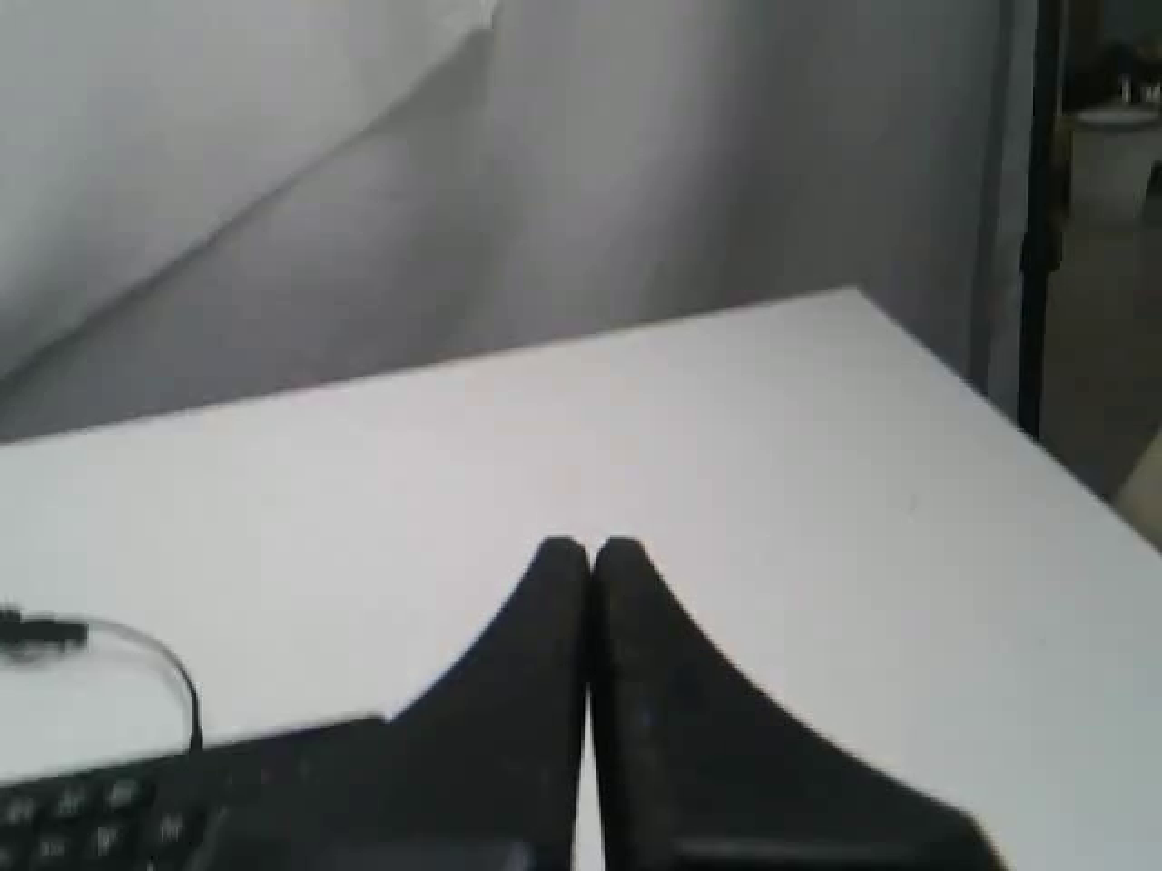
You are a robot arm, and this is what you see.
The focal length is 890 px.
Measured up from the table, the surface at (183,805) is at 2.4 cm.
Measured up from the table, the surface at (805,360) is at 0.0 cm.
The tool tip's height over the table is 20.0 cm.
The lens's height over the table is 28.5 cm.
